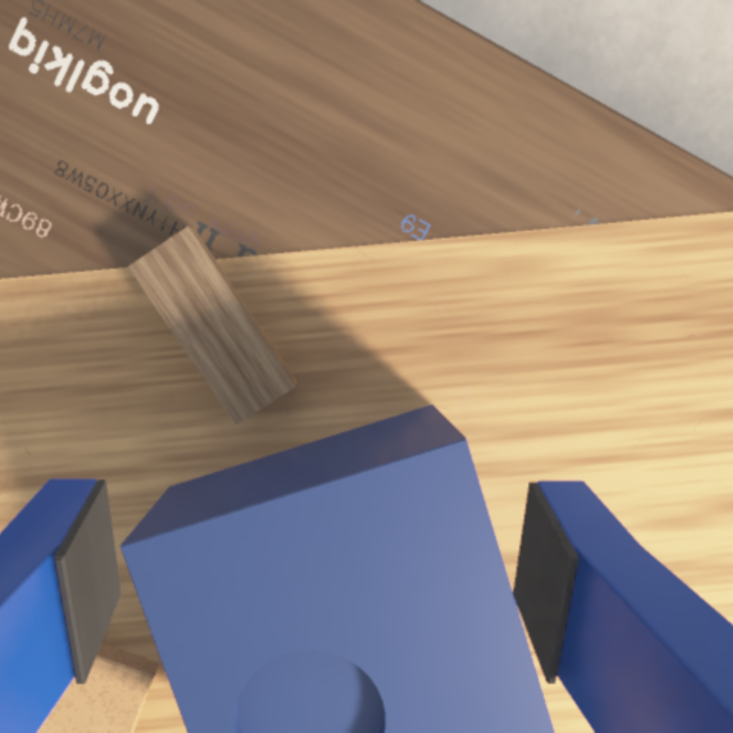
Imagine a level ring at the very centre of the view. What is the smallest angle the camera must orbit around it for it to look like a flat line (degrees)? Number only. 83
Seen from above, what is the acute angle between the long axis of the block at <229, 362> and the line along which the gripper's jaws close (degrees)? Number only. 56
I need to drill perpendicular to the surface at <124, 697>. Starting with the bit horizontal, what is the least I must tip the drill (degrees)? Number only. 90
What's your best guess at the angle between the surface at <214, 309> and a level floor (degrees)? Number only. 0
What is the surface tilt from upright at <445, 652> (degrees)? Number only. 90
